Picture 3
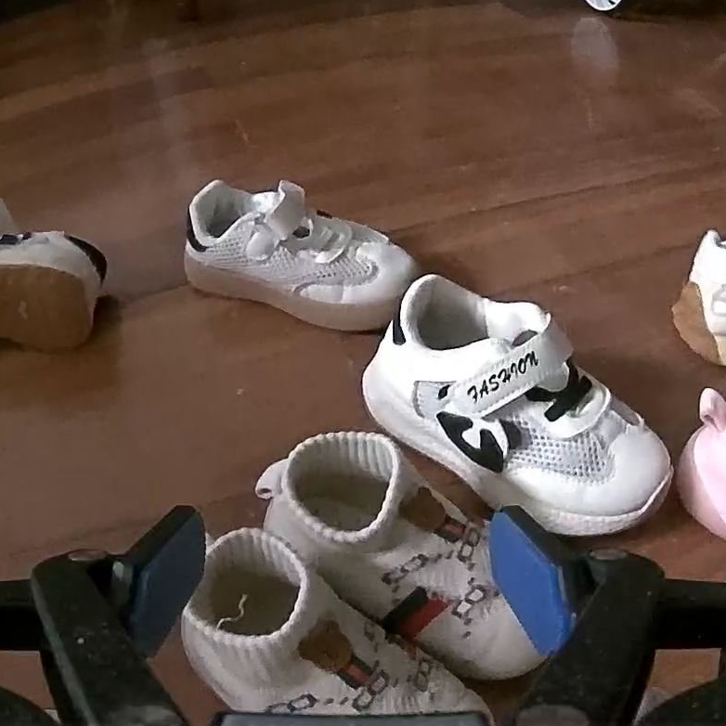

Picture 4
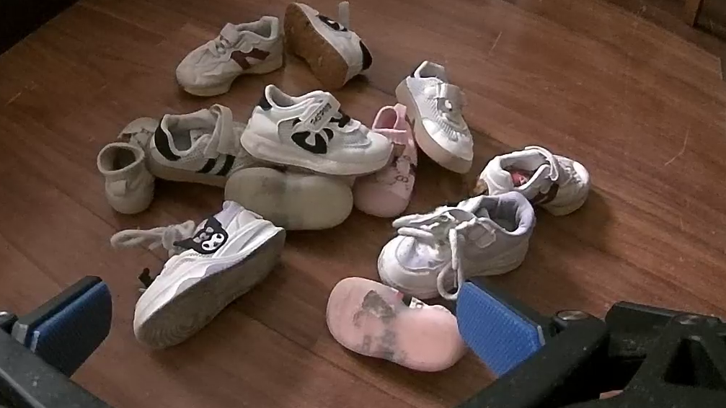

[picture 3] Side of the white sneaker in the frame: right.
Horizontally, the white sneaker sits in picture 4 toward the left.
